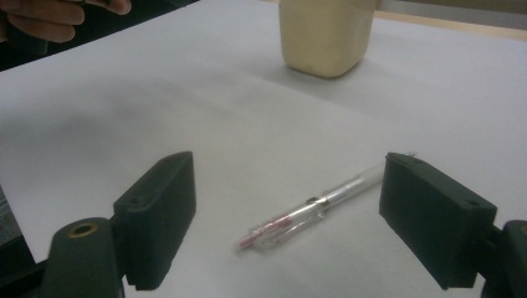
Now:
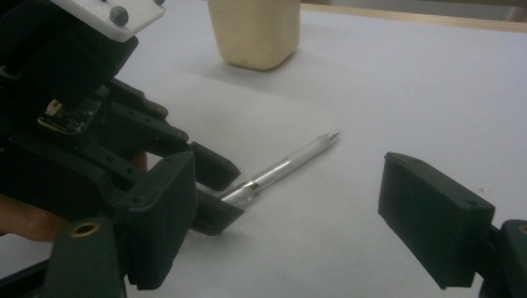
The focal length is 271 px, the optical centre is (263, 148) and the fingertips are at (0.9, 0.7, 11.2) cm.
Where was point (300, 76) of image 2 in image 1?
[366, 86]
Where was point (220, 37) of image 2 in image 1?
[286, 41]
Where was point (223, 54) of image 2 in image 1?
[286, 57]
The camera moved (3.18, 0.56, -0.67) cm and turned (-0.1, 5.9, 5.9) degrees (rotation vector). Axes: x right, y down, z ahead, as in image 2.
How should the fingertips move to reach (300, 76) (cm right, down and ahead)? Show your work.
Match in image 1: (366, 86)
Lens distortion: small
With the camera's turn undone = (366, 86) rotated by (0.1, -5.9, -5.9) degrees = (329, 79)
Disparity in x = 329 − 300 = 29 px
Pixels from centre = 329 − 263 = 66 px
Depth = (focal length × move right − pixels from centre × move ahead) / disparity = (271 × 3.18 − 66 × (-0.67)) / 29 = (861.78 − (-44.22)) / 29 = 906 / 29 = 31.2 cm
Right of the camera = (x − centre x) × depth / focal length = (300 − 263) × 31.2 / 271 = 4.3 cm
Down from the camera = (y − centre y) × depth / focal length = (76 − 148) × 31.2 / 271 = -8.3 cm
From the fingertips = (right, down, depth) − fingertips = (4.3, -8.3, 31.2) − (0.9, 0.7, 11.2) = (3.4, -9.0, 20.0) cm
Is that point where the fingertips would close? no
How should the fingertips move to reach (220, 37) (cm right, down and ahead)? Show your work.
Match in image 1: (286, 41)
Lens distortion: small
With the camera's turn undone = (286, 41) rotated by (0.1, -5.9, -5.9) degrees = (247, 40)
Disparity in x = 247 − 220 = 27 px
Pixels from centre = 247 − 263 = -16 px
Depth = (focal length × move right − pixels from centre × move ahead) / disparity = (271 × 3.18 − (-16) × (-0.67)) / 27 = (861.78 − 10.72) / 27 = 851.06 / 27 = 31.5 cm
Right of the camera = (x − centre x) × depth / focal length = (220 − 263) × 31.5 / 271 = -5.0 cm
Down from the camera = (y − centre y) × depth / focal length = (37 − 148) × 31.5 / 271 = -12.9 cm
From the fingertips = (right, down, depth) − fingertips = (-5.0, -12.9, 31.5) − (0.9, 0.7, 11.2) = (-5.9, -13.6, 20.3) cm
Is that point where the fingertips would close? no
